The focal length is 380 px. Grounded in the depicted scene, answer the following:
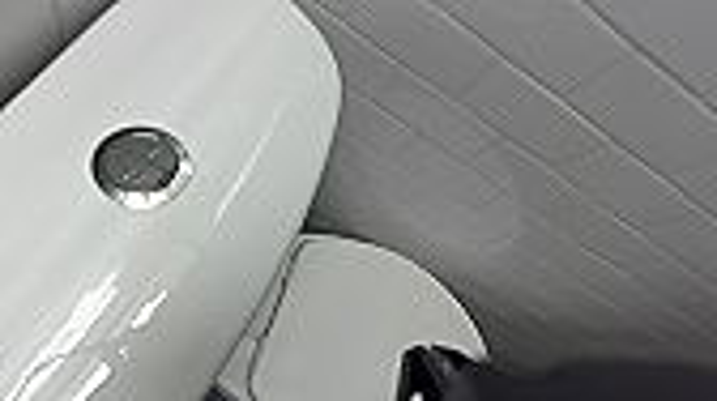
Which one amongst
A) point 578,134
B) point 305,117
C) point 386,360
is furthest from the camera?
point 386,360

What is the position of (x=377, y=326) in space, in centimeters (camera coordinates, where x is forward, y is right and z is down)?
(65.7, 4.1, 20.0)

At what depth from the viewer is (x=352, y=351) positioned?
0.62 metres

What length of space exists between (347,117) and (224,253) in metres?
0.33

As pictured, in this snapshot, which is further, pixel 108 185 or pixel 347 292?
pixel 347 292

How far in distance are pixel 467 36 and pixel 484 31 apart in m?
0.02

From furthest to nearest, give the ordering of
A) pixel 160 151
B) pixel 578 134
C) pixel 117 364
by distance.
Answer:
1. pixel 578 134
2. pixel 160 151
3. pixel 117 364

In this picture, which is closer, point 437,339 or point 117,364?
point 117,364

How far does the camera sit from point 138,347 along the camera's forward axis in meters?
0.22

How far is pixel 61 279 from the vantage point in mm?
210

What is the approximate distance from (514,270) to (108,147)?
0.64 metres

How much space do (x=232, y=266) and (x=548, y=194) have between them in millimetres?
419

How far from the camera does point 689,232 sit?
46.1cm

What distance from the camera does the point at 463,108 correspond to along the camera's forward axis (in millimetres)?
440

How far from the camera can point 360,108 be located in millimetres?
502

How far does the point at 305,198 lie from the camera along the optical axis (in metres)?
0.29

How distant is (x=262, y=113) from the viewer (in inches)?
11.35

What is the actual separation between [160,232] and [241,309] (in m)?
0.07

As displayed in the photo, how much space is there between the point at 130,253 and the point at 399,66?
330mm

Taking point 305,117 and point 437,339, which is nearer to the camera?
point 305,117

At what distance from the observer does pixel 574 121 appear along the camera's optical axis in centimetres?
39.9

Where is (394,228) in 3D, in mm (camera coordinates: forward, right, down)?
(720, 77, 34)

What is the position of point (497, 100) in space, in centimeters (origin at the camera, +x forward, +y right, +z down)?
(41.4, 15.6, -12.0)
